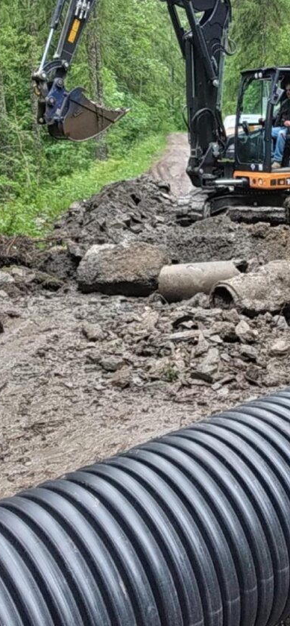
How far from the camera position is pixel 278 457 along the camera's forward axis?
2514 millimetres

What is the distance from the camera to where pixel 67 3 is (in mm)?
9498

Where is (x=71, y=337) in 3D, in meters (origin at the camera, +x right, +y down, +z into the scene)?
(-0.60, 0.20, 5.55)

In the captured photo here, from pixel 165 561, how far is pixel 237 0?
23.0 m

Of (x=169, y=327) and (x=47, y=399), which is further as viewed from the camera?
(x=169, y=327)

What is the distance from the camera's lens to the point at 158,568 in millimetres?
2055

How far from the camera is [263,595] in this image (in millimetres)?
2304

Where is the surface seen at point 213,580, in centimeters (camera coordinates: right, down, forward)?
(22, 84, 216)

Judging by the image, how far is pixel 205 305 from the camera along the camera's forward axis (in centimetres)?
593

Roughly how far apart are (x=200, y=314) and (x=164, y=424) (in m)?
1.67

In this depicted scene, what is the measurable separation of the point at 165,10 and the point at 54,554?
30.2 metres

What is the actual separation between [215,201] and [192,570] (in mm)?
7825

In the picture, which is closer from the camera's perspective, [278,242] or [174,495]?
[174,495]

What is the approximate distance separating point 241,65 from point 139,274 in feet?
62.6

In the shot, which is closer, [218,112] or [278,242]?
[278,242]

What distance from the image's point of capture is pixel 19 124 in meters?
16.0

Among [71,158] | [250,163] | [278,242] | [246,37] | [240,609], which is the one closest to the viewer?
[240,609]

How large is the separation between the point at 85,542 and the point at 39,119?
6.76 metres

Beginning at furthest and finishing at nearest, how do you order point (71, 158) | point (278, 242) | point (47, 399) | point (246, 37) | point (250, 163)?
point (246, 37) → point (71, 158) → point (250, 163) → point (278, 242) → point (47, 399)

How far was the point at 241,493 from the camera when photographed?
7.70 ft

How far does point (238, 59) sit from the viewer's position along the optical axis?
23743mm

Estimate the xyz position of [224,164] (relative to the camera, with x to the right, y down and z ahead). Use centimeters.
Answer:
(115, -216, 969)

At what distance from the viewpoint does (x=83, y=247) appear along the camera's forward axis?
7.80 metres
